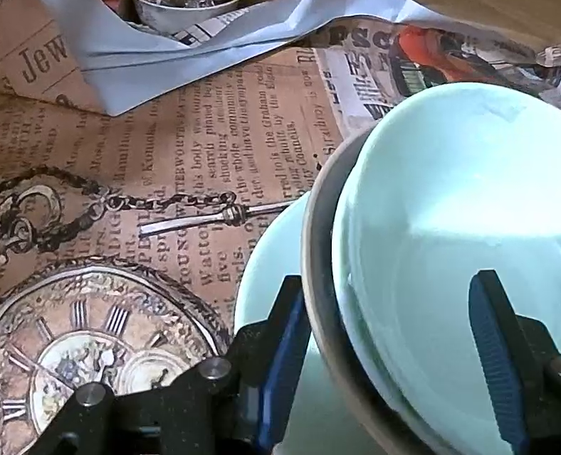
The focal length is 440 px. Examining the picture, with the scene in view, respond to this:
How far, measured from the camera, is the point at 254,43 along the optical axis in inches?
13.38

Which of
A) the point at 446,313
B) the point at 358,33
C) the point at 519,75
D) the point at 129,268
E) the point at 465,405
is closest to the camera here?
the point at 465,405

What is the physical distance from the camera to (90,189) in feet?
0.753

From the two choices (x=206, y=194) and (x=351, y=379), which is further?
(x=206, y=194)

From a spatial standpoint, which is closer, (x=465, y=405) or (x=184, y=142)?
(x=465, y=405)

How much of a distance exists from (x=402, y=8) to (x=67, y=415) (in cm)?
46.8

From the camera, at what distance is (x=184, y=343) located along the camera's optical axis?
0.184 m

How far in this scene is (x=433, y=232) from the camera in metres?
0.157

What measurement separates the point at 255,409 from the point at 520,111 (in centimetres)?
14.8

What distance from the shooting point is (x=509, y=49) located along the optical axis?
1.477 feet

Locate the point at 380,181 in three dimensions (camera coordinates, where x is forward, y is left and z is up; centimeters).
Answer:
(13.5, -3.2, 1.5)

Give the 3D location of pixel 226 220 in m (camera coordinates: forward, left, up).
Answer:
(0.233, 0.029, 0.003)

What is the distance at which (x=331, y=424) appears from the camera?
0.463ft

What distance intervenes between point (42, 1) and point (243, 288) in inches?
9.32

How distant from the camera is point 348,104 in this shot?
0.329 meters

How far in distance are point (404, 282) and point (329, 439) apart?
0.061 m

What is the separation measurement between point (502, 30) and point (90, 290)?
19.84 inches

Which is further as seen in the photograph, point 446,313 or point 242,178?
point 242,178

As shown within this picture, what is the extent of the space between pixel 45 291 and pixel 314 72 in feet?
0.873

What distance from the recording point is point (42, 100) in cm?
25.6

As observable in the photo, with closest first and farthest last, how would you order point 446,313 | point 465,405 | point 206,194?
point 465,405, point 446,313, point 206,194

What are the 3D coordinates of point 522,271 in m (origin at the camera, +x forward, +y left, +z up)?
(0.154, -0.094, -0.020)

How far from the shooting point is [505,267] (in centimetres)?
15.5
